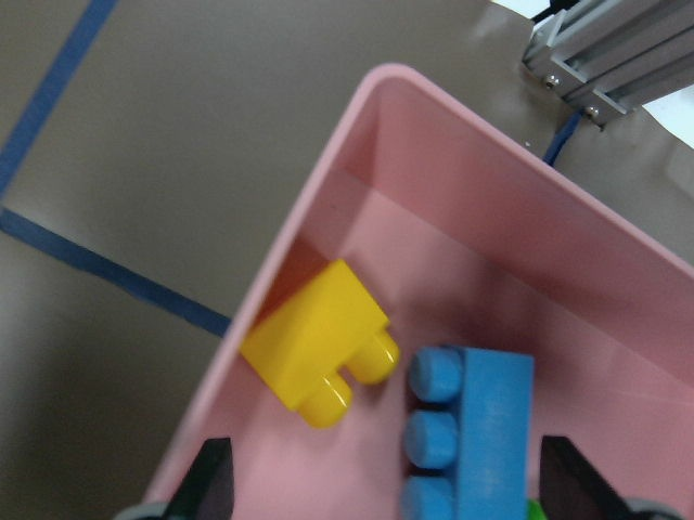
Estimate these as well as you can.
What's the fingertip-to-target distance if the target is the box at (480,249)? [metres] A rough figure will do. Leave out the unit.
0.16
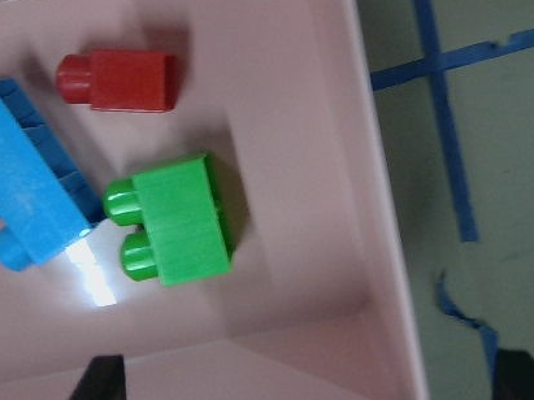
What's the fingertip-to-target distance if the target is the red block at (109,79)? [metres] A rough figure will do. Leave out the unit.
0.20
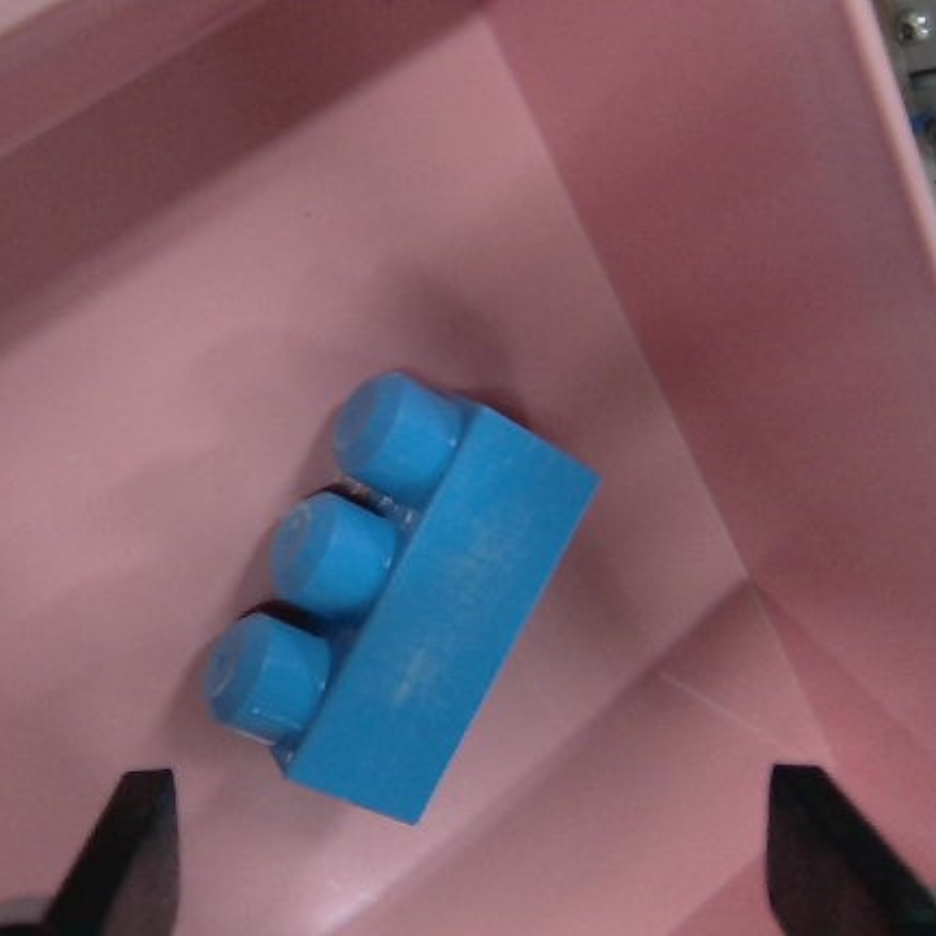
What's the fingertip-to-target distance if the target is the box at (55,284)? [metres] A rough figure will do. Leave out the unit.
0.14
